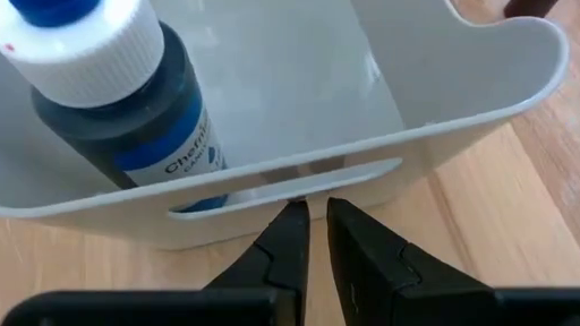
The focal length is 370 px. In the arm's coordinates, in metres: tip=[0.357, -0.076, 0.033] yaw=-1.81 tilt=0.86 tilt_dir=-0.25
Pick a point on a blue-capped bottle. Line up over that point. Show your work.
Blue-capped bottle: at (102, 77)
Where the gripper would land: (314, 208)
Gap right in the picture ≈ -0.046 m
Gap up in the picture ≈ 0.010 m
Picture right, in the arm's axes = (cos(yaw), sin(yaw)) = (cos(-1.81), sin(-1.81)) = (-0.237, -0.972)
Picture up, in the arm's axes = (-sin(yaw), cos(yaw)) = (0.972, -0.237)
Move = gap right × picture right + gap up × picture up = -0.046 × (-0.237, -0.972) + 0.010 × (0.972, -0.237) = (0.021, 0.042) m
New position = tip + move = (0.357, -0.076) + (0.021, 0.042) = (0.378, -0.034) m
Length of the move = √(0.021² + 0.042²) = 0.047 m
Lined up before the move (within 0.02 m)? 0.047 ≥ 0.02, so no
